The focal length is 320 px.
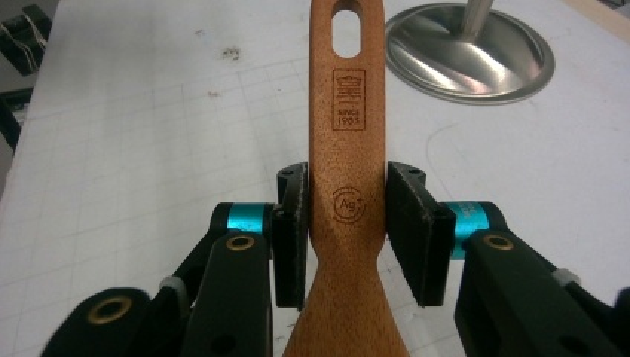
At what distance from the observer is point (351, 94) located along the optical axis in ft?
0.289

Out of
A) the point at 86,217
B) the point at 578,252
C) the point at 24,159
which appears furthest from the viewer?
the point at 24,159

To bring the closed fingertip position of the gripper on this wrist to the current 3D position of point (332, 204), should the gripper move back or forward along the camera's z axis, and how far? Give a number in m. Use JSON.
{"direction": "back", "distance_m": 0.026}

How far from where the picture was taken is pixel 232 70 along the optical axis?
0.914ft

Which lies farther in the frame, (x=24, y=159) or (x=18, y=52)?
(x=18, y=52)

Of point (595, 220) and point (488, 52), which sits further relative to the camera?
point (488, 52)

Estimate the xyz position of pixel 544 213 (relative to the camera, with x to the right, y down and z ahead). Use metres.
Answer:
(0.136, 0.021, 0.190)

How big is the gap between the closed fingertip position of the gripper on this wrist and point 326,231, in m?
0.029

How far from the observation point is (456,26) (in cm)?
28.8

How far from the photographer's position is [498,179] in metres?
0.205

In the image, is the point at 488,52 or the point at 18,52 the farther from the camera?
the point at 18,52

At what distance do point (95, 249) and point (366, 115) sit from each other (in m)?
0.181

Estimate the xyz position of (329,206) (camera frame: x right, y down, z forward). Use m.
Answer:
(0.004, 0.007, 0.086)

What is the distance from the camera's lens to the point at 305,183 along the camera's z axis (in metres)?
0.090

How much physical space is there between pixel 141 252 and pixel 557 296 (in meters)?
0.193

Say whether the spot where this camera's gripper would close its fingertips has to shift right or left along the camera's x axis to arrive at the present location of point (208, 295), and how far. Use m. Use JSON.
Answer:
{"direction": "left", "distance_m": 0.026}

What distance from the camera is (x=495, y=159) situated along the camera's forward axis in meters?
0.214

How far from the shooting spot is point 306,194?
0.288 feet

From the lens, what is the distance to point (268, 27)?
0.316 m

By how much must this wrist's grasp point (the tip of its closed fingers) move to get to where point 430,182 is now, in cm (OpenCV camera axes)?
(6.4, -0.4, 9.3)

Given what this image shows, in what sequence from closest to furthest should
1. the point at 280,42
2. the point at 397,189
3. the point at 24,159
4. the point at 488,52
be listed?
the point at 397,189 < the point at 24,159 < the point at 488,52 < the point at 280,42

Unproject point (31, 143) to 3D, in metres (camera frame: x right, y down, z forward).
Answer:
(-0.209, -0.025, 0.236)

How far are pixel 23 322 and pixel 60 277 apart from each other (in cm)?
2.4

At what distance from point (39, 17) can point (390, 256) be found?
180.7 centimetres

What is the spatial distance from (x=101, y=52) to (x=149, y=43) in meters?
0.044

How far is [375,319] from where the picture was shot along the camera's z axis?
0.077m

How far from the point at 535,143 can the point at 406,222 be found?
7.65 inches
